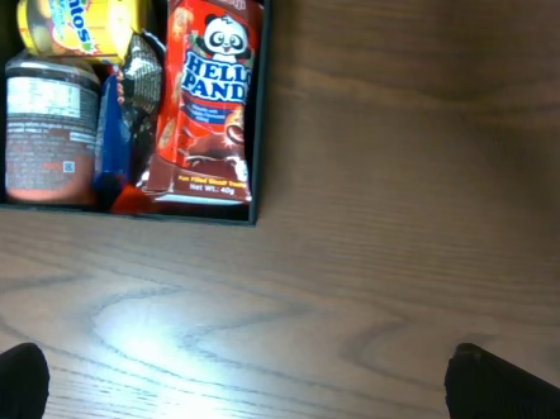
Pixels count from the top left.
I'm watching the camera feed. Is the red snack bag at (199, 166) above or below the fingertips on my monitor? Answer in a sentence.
In the picture, the red snack bag at (199, 166) is above the fingertips.
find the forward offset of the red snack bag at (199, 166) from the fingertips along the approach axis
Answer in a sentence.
The gripper's remaining advance to be level with the red snack bag is 18.6 centimetres.
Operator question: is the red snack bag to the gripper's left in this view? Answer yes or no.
Yes.
